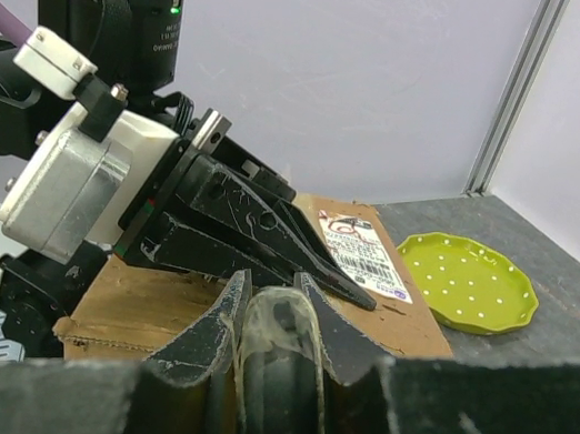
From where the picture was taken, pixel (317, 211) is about 37.1 centimetres away.
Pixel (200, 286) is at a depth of 22.8 centimetres.
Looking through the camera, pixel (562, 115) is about 75.3 centimetres away.
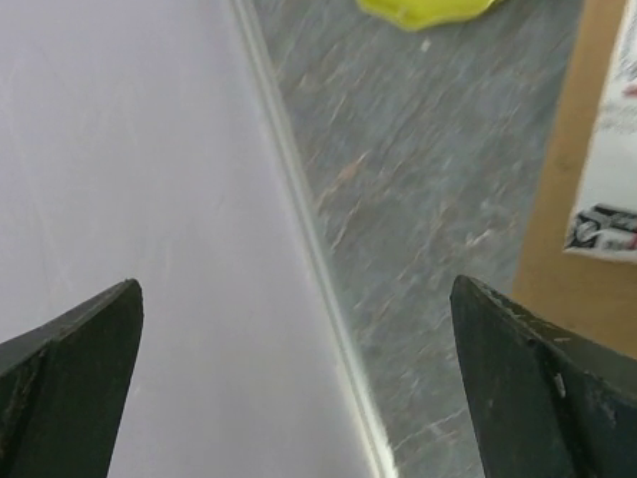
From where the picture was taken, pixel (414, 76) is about 42.0 centimetres away.
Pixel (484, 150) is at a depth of 38.1 centimetres.
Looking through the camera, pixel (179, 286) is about 45.4 centimetres away.
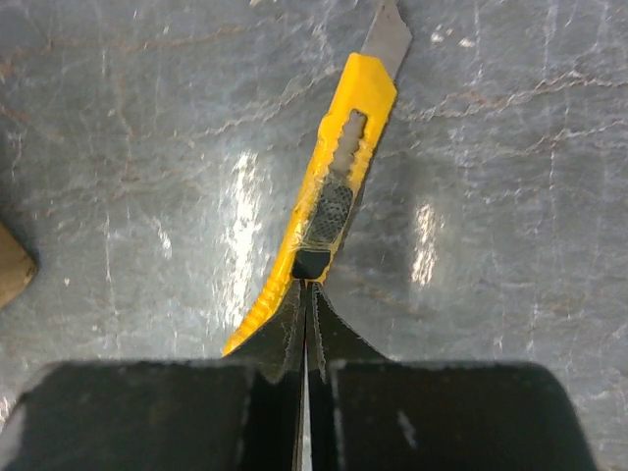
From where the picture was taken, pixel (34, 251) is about 18.1 centimetres away.
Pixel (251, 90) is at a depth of 15.0 centimetres.
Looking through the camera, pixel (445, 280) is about 15.3 centimetres away.
